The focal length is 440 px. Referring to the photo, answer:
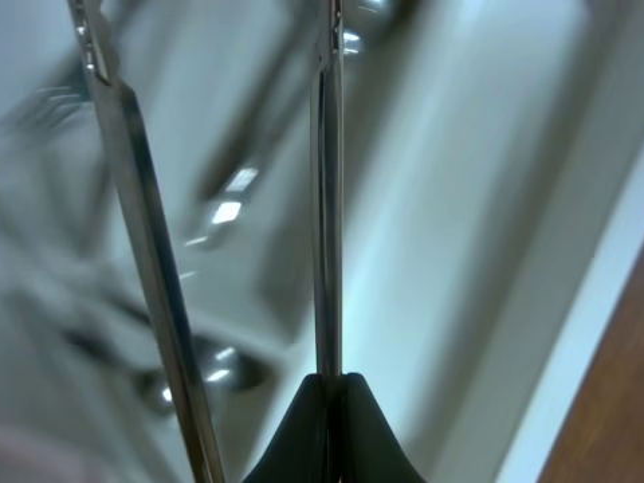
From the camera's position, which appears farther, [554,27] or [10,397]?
[10,397]

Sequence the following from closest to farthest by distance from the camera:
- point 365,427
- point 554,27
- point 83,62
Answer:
point 365,427 < point 554,27 < point 83,62

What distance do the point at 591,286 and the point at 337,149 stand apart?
0.15 meters

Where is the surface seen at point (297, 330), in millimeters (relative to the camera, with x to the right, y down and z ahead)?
(-13, 49, 239)

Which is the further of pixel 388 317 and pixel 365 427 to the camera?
pixel 388 317

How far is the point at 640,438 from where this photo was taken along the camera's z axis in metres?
0.22

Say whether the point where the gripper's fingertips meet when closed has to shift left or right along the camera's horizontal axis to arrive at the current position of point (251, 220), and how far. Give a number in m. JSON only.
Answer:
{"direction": "left", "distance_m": 0.041}

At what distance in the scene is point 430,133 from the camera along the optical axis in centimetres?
22.6

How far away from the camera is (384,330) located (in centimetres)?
23.4

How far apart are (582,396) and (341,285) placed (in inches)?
5.55

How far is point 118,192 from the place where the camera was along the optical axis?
24.6 centimetres

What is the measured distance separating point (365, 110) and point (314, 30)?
0.165ft

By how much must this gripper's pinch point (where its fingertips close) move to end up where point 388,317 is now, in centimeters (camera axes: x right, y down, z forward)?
(3.3, 0.7, 13.8)

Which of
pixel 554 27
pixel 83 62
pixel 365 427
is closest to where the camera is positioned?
pixel 365 427

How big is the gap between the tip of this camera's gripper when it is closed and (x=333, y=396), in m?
0.008

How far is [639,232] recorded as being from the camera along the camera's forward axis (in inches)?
8.49

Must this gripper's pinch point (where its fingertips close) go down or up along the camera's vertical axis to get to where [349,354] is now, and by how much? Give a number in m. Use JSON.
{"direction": "down", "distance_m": 0.028}

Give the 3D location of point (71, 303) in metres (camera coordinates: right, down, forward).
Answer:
(-0.143, 0.036, 0.254)

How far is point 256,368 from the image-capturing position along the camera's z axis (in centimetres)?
24.2

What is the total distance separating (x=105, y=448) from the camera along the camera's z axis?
255 mm

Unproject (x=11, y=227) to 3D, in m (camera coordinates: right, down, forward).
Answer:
(-0.176, -0.008, 0.252)

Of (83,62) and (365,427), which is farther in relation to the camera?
(83,62)

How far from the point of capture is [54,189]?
249 millimetres

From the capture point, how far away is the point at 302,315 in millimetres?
239

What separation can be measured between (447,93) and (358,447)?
0.20 metres

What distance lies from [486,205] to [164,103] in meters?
0.18

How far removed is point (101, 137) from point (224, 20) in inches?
3.68
